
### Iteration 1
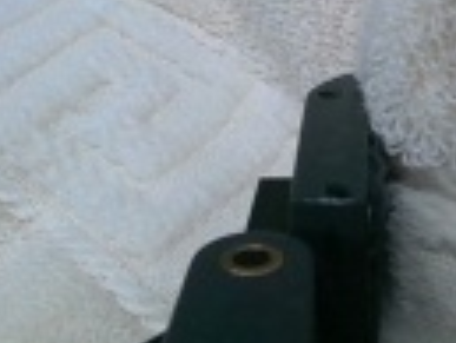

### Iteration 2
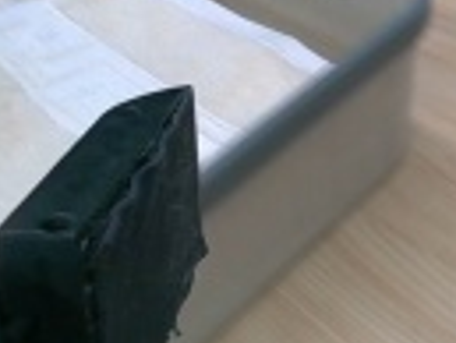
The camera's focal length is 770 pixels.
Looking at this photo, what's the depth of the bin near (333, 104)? around 25.2 cm
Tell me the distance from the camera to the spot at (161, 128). around 8.9 cm
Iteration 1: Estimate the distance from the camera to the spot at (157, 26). around 12.0 cm
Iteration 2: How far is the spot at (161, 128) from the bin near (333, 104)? around 17.0 cm
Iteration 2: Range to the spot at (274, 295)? around 29.4 cm
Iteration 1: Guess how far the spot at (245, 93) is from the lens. around 10.6 cm
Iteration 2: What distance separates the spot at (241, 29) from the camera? around 32.2 cm
